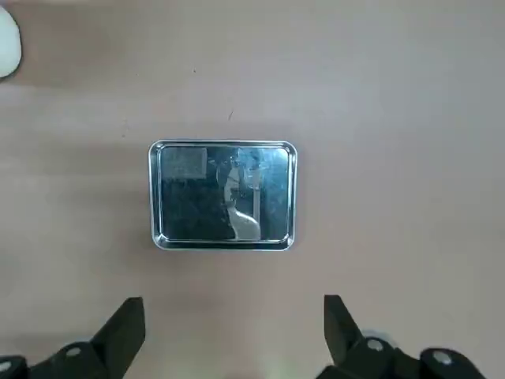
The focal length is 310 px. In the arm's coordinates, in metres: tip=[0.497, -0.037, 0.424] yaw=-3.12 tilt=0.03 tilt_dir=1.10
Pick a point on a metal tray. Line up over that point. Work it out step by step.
Metal tray: at (223, 193)
Going straight down, the gripper lands at: (253, 188)
Offset right in the picture ≈ -0.054 m
Offset up in the picture ≈ -0.010 m
Picture right, in the arm's axes = (cos(yaw), sin(yaw)) = (cos(-3.12), sin(-3.12)) = (-1.000, -0.022)
Picture up, in the arm's axes = (-sin(yaw), cos(yaw)) = (0.022, -1.000)
Move = offset right × picture right + offset up × picture up = -0.054 × (-1.000, -0.022) + (-0.010) × (0.022, -1.000) = (0.054, 0.011) m
Goal = tip + move = (0.497, -0.037) + (0.054, 0.011) = (0.551, -0.026) m
Length of the move = √(0.054² + 0.011²) = 0.055 m
Lined up before moving (within 0.02 m)? 0.055 ≥ 0.02, so no
